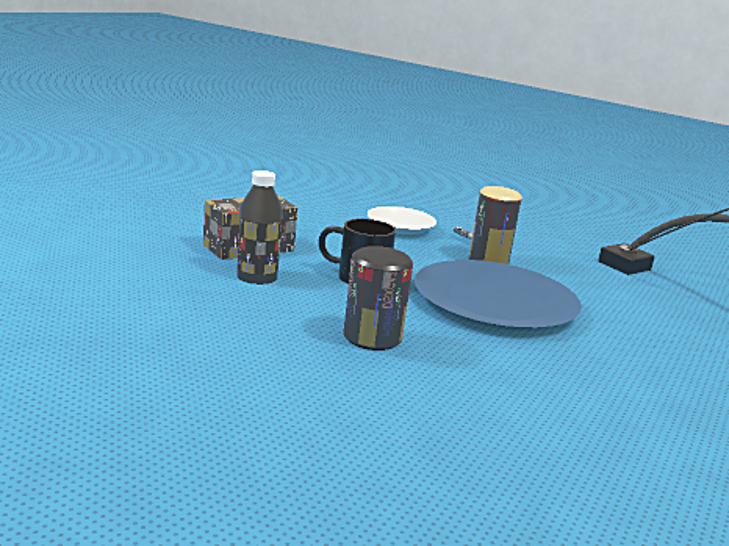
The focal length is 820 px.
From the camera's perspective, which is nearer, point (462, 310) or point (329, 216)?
point (462, 310)

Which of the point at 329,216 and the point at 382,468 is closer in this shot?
the point at 382,468

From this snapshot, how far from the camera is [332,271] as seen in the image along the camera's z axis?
1.22 m

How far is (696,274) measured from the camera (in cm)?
139.4

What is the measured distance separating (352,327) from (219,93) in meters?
1.61

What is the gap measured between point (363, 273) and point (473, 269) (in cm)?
34.2

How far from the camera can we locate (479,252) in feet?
4.23

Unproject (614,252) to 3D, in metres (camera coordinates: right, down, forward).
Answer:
(0.420, -0.034, 1.365)

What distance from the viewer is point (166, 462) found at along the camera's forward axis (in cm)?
74.0

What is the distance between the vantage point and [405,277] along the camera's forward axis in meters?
0.97

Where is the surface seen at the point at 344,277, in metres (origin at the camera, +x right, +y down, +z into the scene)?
(-0.028, 0.007, 1.178)

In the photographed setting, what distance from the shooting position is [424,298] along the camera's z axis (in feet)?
3.81

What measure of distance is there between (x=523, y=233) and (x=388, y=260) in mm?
592

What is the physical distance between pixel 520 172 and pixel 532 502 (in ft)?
4.27

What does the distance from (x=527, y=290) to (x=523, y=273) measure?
46mm

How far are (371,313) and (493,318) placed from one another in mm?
220

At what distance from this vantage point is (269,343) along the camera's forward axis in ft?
3.21

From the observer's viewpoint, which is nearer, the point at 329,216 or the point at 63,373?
the point at 63,373

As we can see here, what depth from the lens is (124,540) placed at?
640mm

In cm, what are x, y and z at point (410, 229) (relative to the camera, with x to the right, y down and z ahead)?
(7.8, -7.3, 137.5)

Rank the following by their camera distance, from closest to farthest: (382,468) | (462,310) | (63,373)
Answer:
(382,468) < (63,373) < (462,310)

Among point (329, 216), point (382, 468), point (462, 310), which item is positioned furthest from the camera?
point (329, 216)

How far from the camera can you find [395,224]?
144.7 centimetres
